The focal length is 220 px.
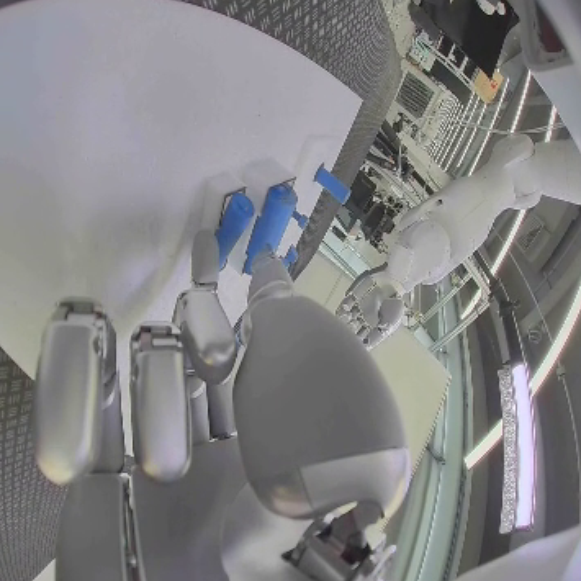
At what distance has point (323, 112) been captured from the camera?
182 millimetres

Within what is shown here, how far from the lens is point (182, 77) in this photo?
6.0 cm

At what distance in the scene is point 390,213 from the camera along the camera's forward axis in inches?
71.56

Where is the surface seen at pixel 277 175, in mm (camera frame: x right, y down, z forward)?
(-7, -63, 143)

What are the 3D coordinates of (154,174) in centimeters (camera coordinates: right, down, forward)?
(-5.3, -3.9, 7.2)

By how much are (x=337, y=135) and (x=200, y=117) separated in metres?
0.227

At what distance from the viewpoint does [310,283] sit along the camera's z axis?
4.114 feet

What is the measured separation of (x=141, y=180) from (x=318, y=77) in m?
0.147

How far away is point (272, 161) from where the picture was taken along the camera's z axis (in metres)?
0.152

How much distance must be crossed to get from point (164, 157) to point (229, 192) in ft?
0.132

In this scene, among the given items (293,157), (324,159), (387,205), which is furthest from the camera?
(387,205)

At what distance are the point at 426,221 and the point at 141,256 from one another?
409 mm

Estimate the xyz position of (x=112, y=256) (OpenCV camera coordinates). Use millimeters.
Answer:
(-73, -13, 71)

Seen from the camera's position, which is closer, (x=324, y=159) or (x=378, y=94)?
(x=324, y=159)

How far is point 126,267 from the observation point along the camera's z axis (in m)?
0.081

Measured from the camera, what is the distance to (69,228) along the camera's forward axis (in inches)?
1.87

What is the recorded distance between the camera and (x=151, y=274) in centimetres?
9.9

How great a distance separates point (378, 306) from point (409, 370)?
0.986 metres

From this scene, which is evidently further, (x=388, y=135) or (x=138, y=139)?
(x=388, y=135)

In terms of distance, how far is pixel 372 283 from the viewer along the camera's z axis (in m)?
0.404

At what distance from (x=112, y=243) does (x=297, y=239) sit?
1.032 feet

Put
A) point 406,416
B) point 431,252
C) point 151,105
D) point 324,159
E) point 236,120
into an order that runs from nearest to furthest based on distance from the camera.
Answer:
point 151,105, point 236,120, point 324,159, point 431,252, point 406,416

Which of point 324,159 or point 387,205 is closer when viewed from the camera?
point 324,159
